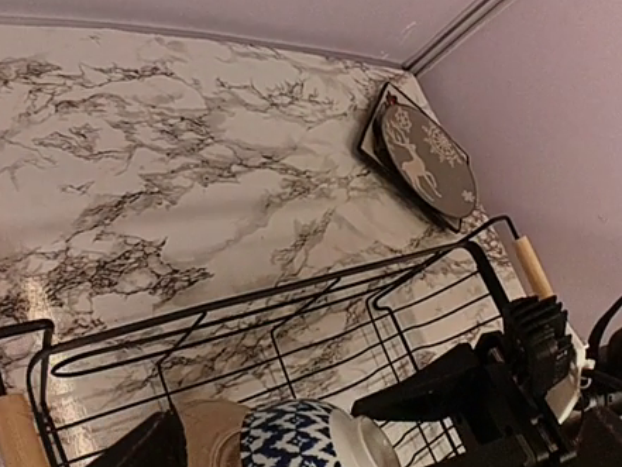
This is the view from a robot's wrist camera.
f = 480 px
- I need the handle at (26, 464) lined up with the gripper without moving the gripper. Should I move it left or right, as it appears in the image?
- Right
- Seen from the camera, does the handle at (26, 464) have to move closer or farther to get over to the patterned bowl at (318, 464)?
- Farther
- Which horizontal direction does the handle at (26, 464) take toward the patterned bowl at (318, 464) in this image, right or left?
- Right
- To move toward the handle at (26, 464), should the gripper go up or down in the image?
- Down
